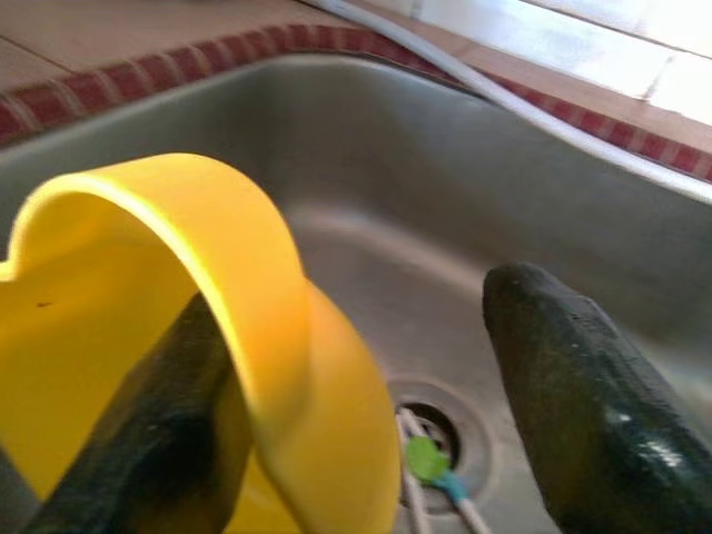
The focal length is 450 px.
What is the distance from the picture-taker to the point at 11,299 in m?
0.086

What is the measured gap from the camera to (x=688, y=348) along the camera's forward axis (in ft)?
0.981

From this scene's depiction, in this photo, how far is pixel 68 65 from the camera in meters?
0.198

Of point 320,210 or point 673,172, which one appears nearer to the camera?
point 673,172

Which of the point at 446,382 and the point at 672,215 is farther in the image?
the point at 446,382

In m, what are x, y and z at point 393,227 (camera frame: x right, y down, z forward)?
(0.032, -0.026, 0.361)

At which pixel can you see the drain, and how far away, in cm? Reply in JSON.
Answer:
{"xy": [428, 428], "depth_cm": 28.6}

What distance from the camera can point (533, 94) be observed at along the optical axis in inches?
11.33

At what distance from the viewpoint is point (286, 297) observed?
2.72 inches

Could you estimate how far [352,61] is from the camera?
0.301 metres

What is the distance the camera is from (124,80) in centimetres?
20.4

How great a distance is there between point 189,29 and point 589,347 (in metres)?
0.273

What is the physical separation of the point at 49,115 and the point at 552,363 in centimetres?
20.2

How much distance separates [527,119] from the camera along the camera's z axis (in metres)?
0.271

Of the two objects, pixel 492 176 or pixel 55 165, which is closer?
pixel 55 165

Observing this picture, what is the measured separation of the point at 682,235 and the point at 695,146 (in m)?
0.062

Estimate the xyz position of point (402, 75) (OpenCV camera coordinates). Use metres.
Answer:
(0.032, -0.125, 0.299)

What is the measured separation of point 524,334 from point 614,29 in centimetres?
32.7
